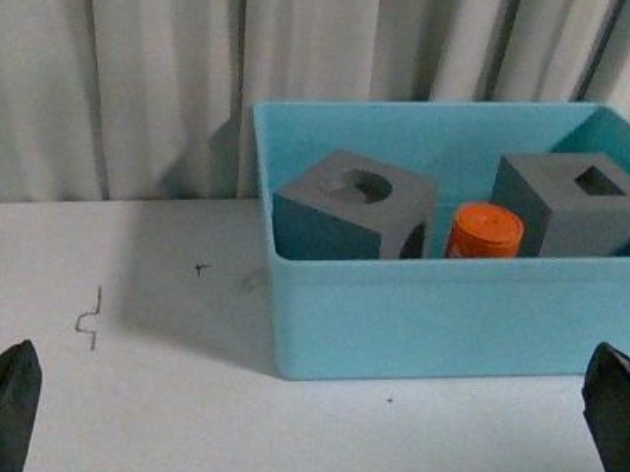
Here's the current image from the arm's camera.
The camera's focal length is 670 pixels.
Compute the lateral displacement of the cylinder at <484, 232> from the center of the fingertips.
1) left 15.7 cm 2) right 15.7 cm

2

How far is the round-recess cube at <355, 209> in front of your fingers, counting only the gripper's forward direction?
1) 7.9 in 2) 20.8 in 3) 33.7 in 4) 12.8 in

4

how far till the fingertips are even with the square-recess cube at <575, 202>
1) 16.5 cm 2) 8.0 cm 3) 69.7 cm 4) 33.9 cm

4

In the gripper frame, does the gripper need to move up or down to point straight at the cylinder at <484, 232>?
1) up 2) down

2

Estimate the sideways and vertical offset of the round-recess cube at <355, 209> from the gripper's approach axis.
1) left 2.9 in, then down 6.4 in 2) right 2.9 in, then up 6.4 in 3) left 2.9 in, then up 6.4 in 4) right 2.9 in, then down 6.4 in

4

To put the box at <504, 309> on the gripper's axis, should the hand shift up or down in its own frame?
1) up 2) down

2

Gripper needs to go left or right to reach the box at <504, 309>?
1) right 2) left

1

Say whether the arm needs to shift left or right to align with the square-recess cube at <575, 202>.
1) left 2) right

2

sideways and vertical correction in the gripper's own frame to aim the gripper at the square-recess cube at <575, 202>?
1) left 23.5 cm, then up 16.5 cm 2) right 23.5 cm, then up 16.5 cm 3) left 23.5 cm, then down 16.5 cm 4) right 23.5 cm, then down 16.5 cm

4

